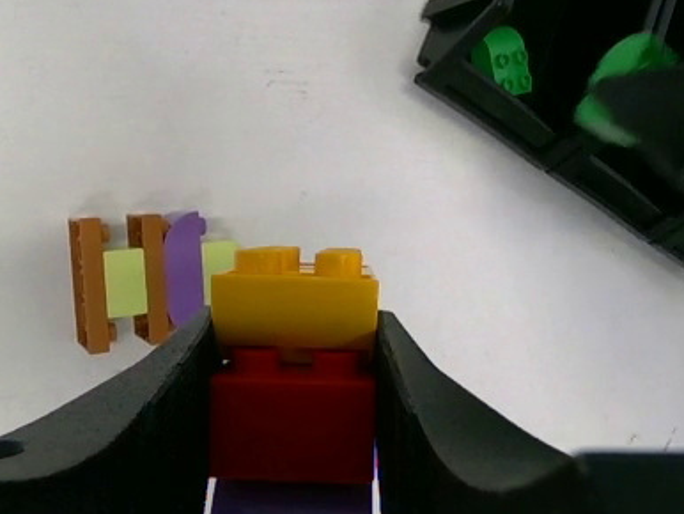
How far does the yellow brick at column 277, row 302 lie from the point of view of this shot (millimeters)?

Approximately 130 mm.

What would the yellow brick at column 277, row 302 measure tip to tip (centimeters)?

Roughly 3.1 cm.

